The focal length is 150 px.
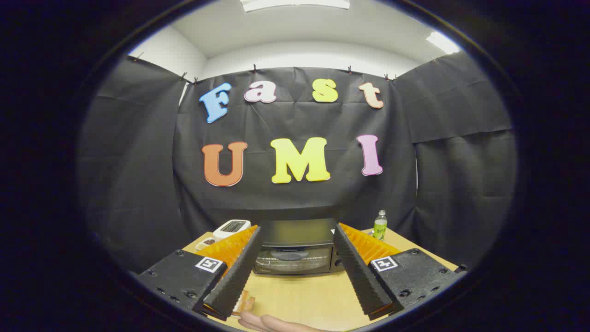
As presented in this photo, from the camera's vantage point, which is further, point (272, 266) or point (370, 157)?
point (370, 157)

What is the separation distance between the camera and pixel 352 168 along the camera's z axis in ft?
2.882

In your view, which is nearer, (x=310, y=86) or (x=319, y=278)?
(x=319, y=278)

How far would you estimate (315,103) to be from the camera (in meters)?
0.942

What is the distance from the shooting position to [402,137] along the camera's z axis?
906 millimetres

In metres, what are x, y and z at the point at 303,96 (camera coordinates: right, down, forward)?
(0.031, -0.584, 0.941)

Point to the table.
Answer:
(304,295)

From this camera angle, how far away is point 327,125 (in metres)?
0.934

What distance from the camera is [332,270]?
0.370 metres

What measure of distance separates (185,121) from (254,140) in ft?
1.922

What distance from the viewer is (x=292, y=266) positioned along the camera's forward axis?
14.89 inches

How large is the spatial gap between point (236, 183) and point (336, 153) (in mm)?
636

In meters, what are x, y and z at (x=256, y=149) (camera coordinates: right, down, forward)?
(-0.257, -0.129, 0.864)

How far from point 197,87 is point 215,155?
787 millimetres

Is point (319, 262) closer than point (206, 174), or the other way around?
point (319, 262)

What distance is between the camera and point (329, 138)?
3.019 feet

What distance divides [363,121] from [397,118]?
0.334 metres

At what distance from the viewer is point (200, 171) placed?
2.594ft

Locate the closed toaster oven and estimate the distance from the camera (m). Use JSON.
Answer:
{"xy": [295, 251], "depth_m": 0.364}
